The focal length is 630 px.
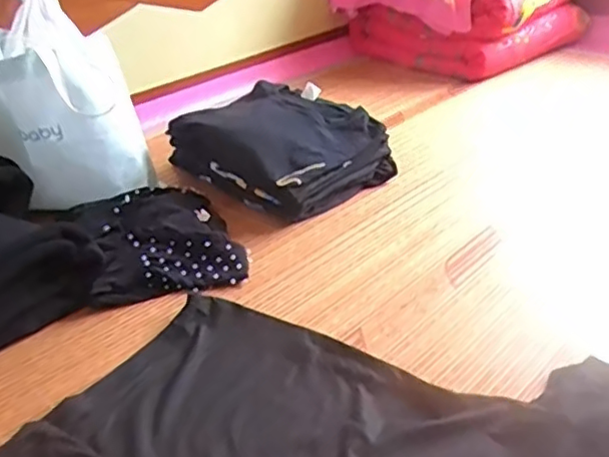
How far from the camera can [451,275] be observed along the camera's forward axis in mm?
881

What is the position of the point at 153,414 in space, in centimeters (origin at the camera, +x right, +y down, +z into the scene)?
(-16.1, 19.8, 67.5)

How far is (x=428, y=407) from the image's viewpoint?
668 millimetres

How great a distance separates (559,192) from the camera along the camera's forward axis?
110.6 centimetres

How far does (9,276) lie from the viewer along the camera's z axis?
73.5cm

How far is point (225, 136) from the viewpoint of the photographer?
3.319 feet

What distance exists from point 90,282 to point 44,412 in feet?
0.646

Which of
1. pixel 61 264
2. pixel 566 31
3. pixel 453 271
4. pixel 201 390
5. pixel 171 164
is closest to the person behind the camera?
pixel 201 390

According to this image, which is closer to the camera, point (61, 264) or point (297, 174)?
point (61, 264)

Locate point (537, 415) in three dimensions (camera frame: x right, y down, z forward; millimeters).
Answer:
(233, 187, 633)

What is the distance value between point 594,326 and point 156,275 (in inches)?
22.49

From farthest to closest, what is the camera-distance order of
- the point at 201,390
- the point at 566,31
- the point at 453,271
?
the point at 566,31 → the point at 453,271 → the point at 201,390

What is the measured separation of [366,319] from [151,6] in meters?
0.879

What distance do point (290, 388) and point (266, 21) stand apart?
1.159 meters

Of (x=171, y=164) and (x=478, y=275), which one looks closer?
(x=478, y=275)

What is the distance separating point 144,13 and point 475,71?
80.8 centimetres

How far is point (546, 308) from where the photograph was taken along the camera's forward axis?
810 mm

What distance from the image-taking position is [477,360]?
0.736 metres

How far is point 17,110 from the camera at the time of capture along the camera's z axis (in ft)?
2.995

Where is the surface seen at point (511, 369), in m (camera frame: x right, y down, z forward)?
(0.236, 0.161, 0.723)

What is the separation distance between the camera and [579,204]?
3.529 ft

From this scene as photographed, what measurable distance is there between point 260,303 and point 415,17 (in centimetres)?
110.5

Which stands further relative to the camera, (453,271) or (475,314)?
(453,271)
